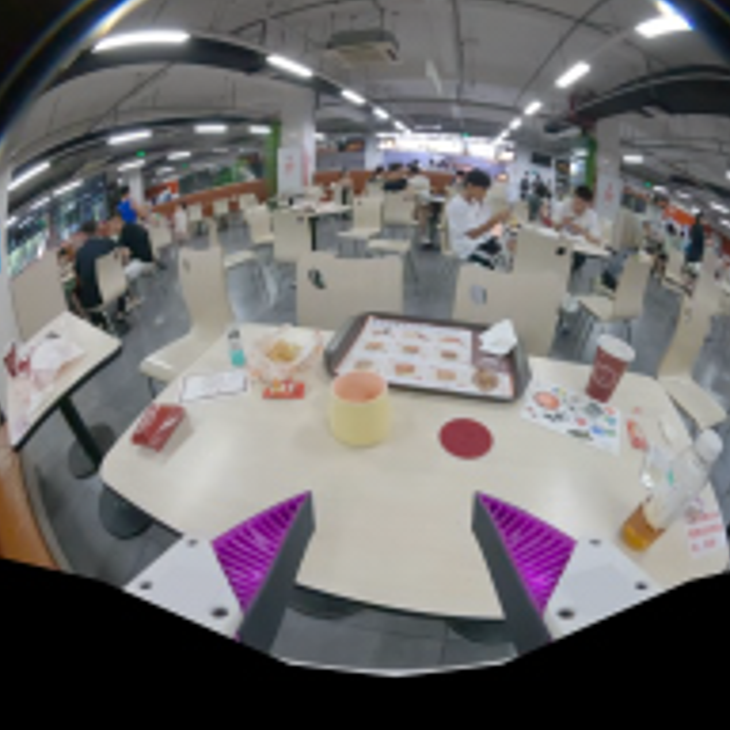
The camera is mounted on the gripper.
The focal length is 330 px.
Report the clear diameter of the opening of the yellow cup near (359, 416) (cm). 8
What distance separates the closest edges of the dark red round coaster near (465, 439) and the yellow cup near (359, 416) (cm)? 8
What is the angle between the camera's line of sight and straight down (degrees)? 56
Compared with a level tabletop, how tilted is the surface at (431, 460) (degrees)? 0
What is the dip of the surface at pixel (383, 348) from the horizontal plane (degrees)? 2
